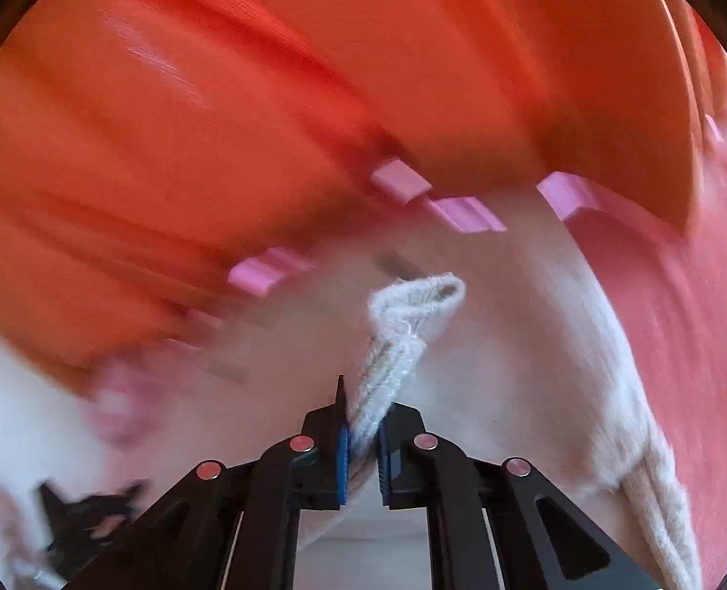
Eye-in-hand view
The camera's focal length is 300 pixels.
* **the spot at pixel x=279, y=453 depth estimate:** 2.8 inches
* **sensor-to-spot at pixel x=470, y=360 distance:** 6.5 inches
* **est. distance the spot at pixel x=273, y=356 to the spot at pixel x=589, y=366:** 10.6 inches
* **depth to the spot at pixel x=273, y=356:** 11.4 inches
* **closer one (the spot at pixel x=589, y=366, the spot at pixel x=454, y=258):** the spot at pixel x=589, y=366
